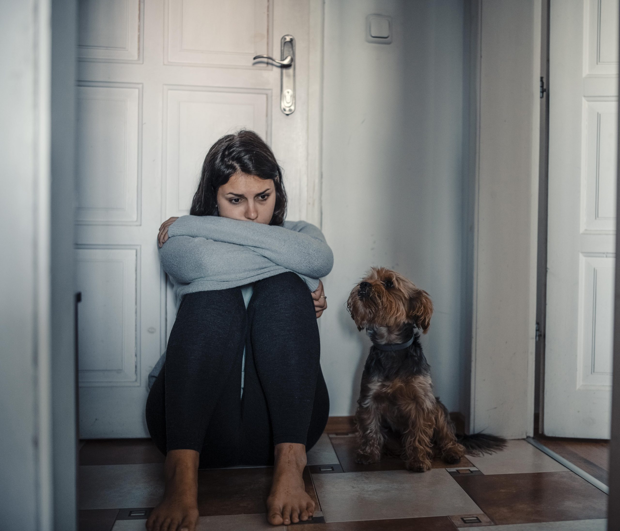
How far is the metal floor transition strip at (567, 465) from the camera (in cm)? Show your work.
Opposite edges: (527, 437), (609, 490)
Real span ~ 28.9 cm
Span in the image = sqrt((609 - 527)**2 + (490 - 437)**2) = 98 px
Focal length ~ 500 px
Distance from the camera = focal length * real span / span in the image = 500 * 28.9 / 98 = 147.4 cm
